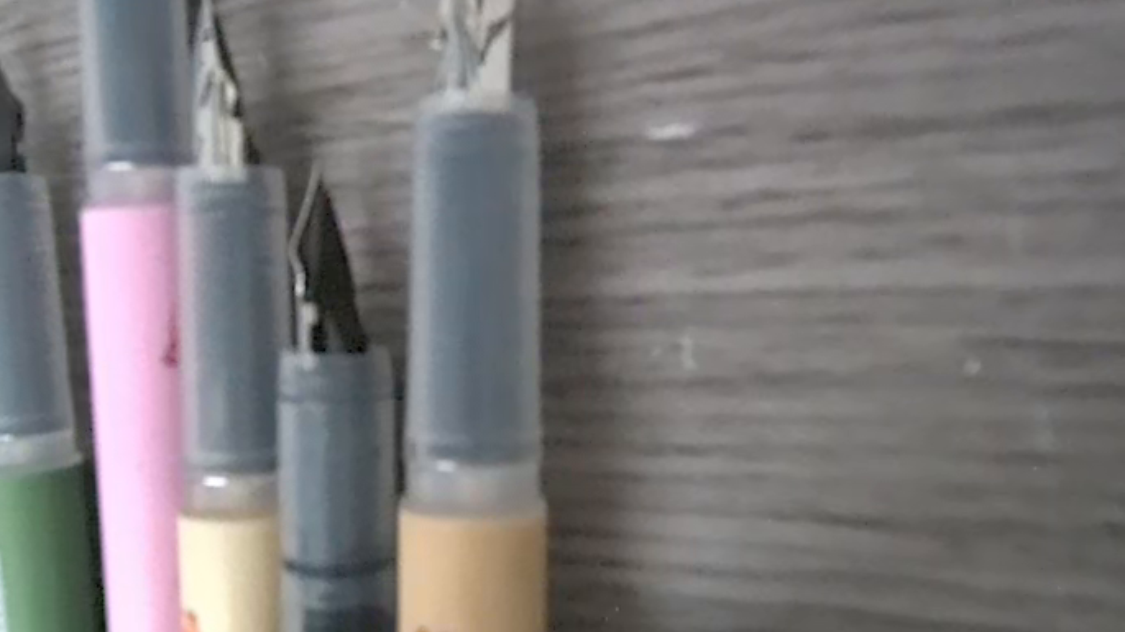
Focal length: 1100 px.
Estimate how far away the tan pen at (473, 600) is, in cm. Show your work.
Actual span ≈ 1.1 cm
Edges: (399, 599), (546, 601)
Span in the image = √((546 − 399)² + (601 − 599)²) = 147 px
Depth = focal length × actual span / span in the image = 1100 × 1.1 / 147 = 8.2 cm
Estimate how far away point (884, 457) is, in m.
0.081
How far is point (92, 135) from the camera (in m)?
0.108
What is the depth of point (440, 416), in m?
0.085
